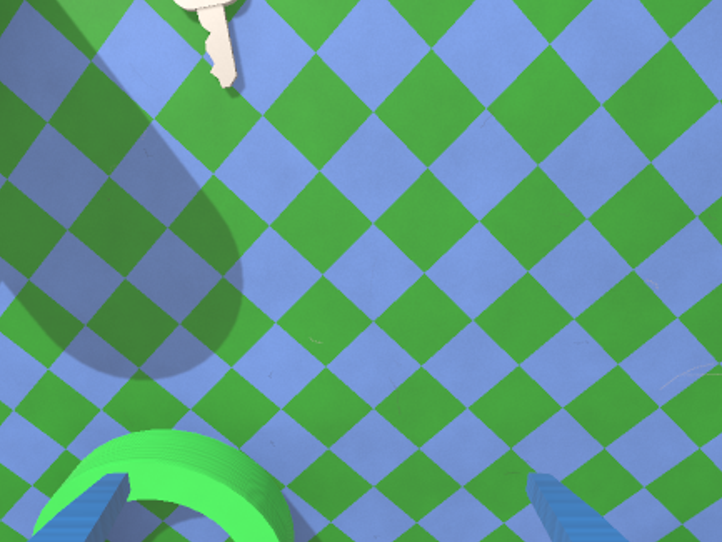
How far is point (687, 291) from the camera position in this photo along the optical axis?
0.204 m

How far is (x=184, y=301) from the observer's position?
201 mm

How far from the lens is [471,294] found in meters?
0.203

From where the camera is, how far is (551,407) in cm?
21.6

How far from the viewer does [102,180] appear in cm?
18.8

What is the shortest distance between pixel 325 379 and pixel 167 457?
2.79 inches

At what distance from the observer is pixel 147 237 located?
19.4cm

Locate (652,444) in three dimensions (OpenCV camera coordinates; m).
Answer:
(0.123, 0.074, 0.221)

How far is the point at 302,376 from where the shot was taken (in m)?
0.210

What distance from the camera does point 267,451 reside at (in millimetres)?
219

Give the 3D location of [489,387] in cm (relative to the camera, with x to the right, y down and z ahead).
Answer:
(5.3, 4.9, 21.3)

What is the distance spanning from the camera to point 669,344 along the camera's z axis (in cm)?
21.0

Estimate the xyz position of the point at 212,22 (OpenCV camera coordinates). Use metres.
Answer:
(-0.050, -0.082, 0.173)
